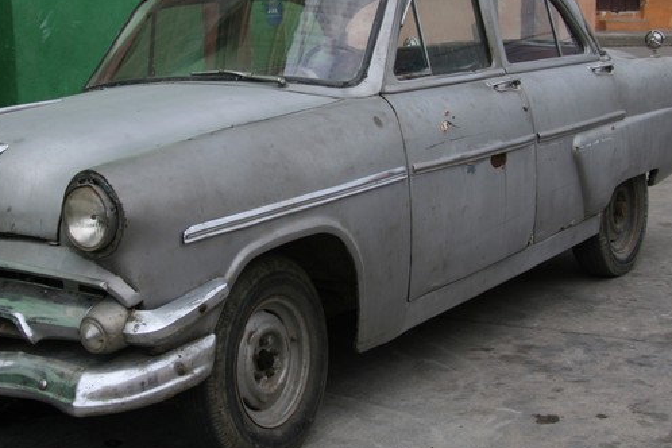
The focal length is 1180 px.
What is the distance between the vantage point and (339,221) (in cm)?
406

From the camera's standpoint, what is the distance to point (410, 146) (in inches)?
176

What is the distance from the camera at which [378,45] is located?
15.0 feet

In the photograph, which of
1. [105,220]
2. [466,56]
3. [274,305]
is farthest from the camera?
[466,56]

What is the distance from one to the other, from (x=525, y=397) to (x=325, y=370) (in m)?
0.87

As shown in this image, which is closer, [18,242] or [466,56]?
[18,242]

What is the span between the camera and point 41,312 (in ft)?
11.3

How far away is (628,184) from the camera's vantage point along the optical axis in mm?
6374

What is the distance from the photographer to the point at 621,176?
19.6 feet

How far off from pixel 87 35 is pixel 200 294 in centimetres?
456

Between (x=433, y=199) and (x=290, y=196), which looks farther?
(x=433, y=199)

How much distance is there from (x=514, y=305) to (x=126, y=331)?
297 centimetres

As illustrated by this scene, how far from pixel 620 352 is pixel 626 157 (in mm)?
1253

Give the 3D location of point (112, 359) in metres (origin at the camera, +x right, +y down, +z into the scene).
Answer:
(-0.65, 0.40, 3.43)

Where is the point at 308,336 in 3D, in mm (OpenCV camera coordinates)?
(-96, 389, 4102)

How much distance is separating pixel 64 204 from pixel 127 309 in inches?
14.4

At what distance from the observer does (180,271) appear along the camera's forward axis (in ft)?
11.4

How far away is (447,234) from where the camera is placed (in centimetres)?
465

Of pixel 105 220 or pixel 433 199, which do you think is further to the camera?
pixel 433 199

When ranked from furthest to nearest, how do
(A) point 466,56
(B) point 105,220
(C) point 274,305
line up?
(A) point 466,56
(C) point 274,305
(B) point 105,220

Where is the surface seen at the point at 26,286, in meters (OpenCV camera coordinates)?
(-0.94, 0.19, 3.53)

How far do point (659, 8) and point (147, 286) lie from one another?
2219cm

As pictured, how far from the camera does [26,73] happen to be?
7240mm
